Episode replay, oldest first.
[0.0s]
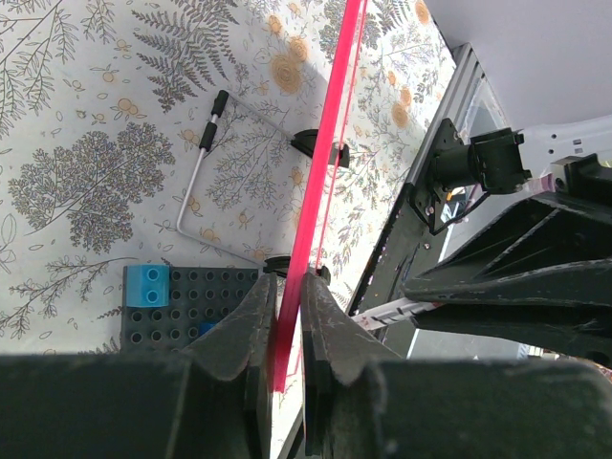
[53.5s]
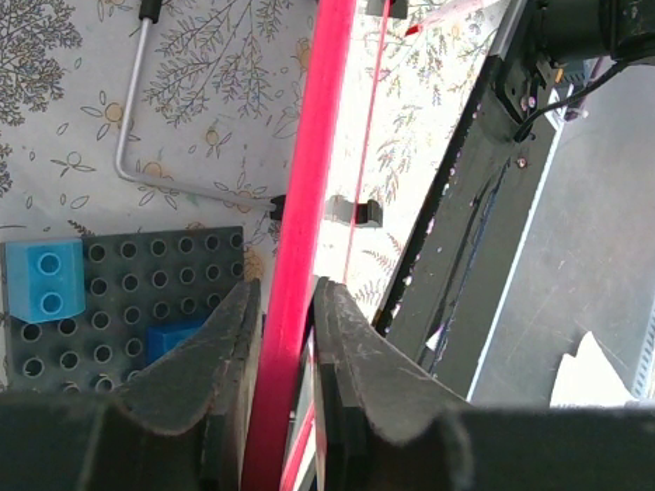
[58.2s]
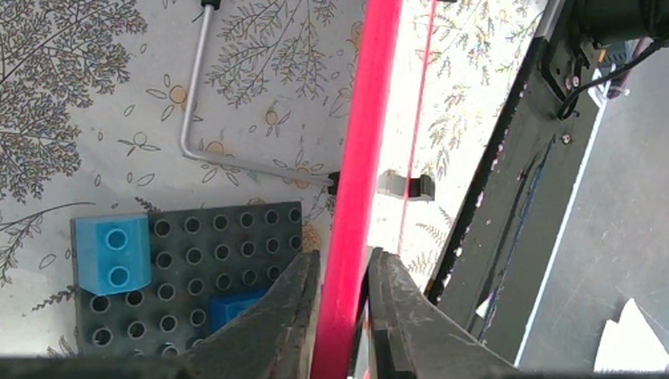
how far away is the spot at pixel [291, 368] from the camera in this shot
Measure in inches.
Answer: 3.0
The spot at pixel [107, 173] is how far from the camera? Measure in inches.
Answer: 11.1
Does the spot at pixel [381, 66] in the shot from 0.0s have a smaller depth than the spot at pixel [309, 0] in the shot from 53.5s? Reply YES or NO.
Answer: NO
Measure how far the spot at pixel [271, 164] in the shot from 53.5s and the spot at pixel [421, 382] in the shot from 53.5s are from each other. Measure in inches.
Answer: 11.3
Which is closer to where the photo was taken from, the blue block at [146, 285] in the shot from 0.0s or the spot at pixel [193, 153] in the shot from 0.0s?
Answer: blue block at [146, 285] in the shot from 0.0s
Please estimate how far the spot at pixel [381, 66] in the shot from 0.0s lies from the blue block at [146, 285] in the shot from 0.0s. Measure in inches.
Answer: 18.2
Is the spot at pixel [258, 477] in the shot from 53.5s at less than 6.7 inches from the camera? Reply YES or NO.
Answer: YES
